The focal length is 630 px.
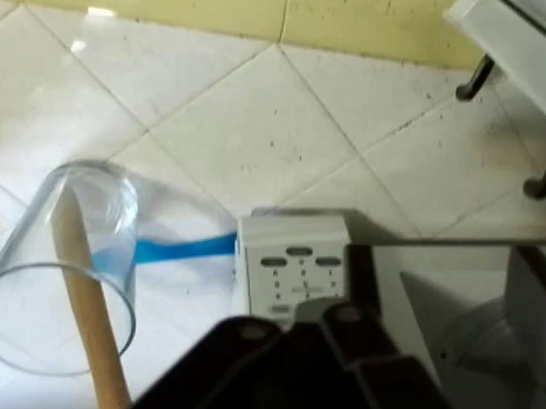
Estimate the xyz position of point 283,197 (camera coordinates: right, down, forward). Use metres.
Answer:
(0.009, -0.005, 0.489)

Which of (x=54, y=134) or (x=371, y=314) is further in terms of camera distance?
(x=54, y=134)

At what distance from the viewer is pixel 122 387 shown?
0.346m

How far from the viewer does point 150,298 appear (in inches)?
21.14

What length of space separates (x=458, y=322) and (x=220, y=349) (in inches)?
17.07

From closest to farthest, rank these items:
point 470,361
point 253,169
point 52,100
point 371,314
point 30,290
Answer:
point 371,314, point 30,290, point 52,100, point 253,169, point 470,361

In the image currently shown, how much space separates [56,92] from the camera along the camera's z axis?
42.7cm

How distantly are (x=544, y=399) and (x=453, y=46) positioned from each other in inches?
13.62

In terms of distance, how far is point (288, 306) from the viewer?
0.390m

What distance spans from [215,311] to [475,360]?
0.230 m

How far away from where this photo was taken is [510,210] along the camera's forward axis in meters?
0.513

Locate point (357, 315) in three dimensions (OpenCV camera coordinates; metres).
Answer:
(0.017, 0.022, 0.124)

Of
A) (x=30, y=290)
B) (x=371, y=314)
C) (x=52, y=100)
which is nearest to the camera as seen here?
(x=371, y=314)

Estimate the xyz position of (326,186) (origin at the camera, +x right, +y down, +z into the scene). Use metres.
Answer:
(0.042, -0.014, 0.487)

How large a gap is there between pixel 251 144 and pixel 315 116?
0.051m

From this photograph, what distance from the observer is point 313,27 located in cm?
41.4

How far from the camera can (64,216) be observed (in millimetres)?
393

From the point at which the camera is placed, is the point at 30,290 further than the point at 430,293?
No

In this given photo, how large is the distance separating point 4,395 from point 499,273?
44.6 centimetres

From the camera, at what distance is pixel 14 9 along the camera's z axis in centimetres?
39.5

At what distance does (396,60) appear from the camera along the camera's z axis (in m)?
0.432

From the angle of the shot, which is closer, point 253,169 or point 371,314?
point 371,314

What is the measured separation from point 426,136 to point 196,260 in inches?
8.12
